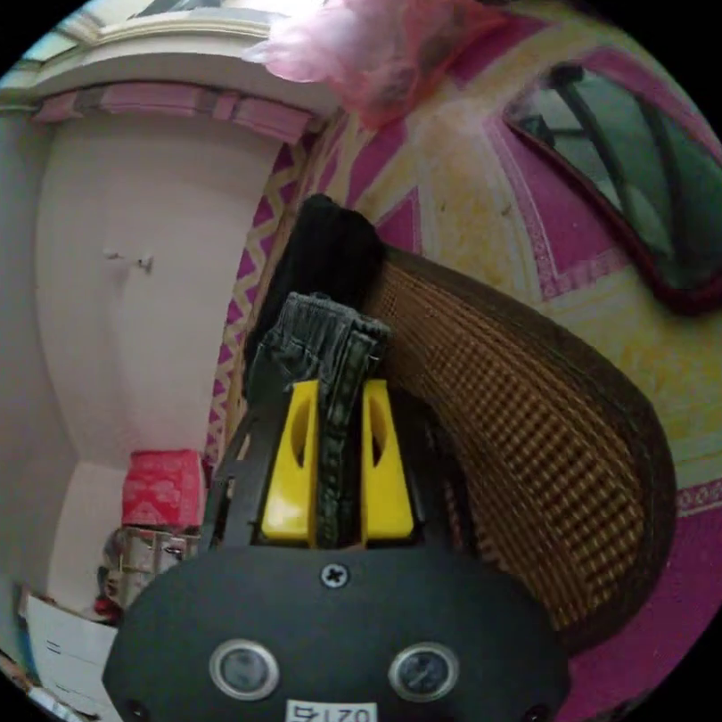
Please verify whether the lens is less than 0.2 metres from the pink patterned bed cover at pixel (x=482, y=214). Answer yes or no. no
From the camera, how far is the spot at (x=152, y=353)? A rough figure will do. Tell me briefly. 2.5 metres, roughly.
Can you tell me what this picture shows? A gripper with a black body holds dark fabric over a pink and yellow patterned cloth, with a brown woven item, a mirror-like object and a pinkish plastic bag nearby, and a pale wall to the left.
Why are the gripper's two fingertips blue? They're actually yellow.
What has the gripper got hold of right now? It is holding a piece of dark, denim-like fabric between its jaws.
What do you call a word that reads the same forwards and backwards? It is called a palindrome.
